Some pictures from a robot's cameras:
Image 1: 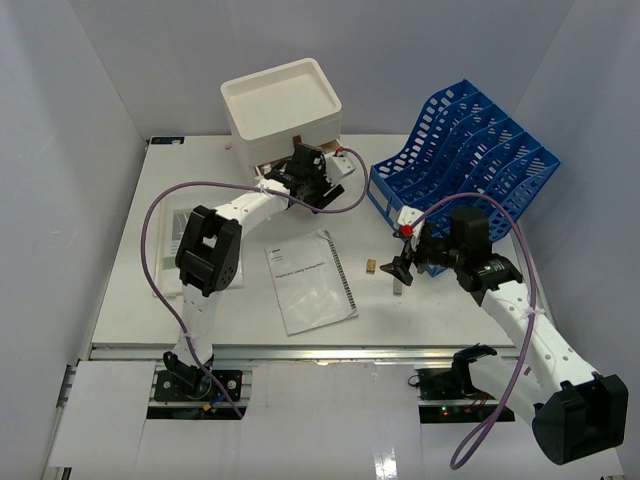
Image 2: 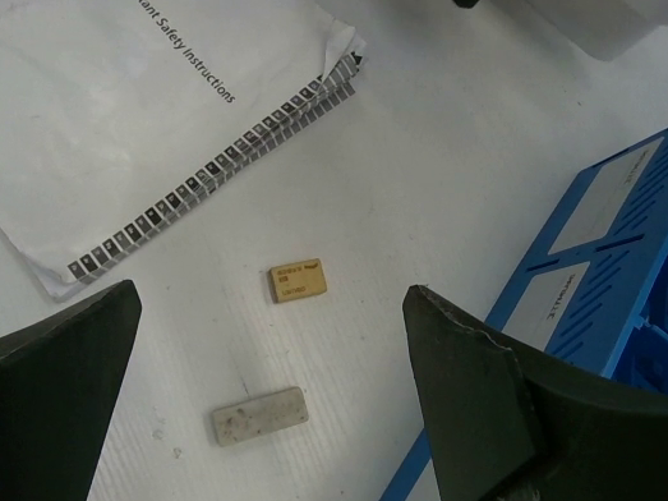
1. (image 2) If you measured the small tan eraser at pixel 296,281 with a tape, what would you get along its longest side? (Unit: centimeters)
About 3.4 cm
